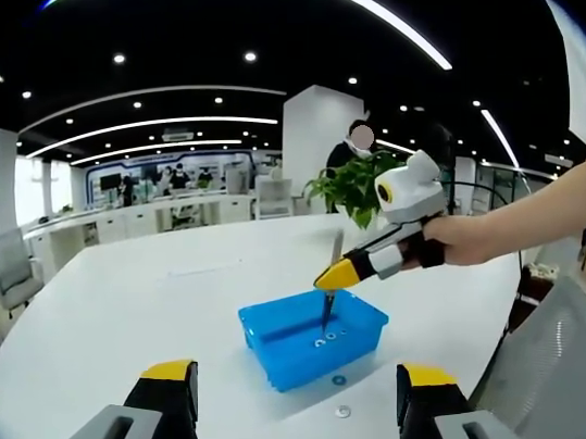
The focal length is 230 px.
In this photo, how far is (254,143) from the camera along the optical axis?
5137mm

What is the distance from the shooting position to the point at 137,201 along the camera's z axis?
4.49 meters

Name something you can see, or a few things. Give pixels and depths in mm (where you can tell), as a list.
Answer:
- container (287, 351): 264 mm
- person (362, 150)

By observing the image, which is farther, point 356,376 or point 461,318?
point 461,318

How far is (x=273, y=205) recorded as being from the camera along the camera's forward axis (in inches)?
122.20

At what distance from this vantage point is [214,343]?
10.91 inches

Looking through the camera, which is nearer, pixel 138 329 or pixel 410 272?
pixel 138 329

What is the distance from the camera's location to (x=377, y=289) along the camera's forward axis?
0.44 meters

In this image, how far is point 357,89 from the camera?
3200 millimetres

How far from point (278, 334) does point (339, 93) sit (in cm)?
370.0

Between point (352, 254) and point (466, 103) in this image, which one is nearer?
point (352, 254)

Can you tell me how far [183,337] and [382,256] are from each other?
299 millimetres

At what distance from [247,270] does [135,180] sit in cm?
541.0

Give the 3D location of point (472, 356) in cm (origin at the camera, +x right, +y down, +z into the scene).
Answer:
(26.1, 18.6, 20.9)

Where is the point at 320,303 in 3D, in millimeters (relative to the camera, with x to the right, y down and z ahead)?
(42, 130, 335)

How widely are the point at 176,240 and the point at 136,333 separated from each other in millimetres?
620

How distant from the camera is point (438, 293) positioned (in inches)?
16.06

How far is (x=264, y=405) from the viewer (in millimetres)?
178
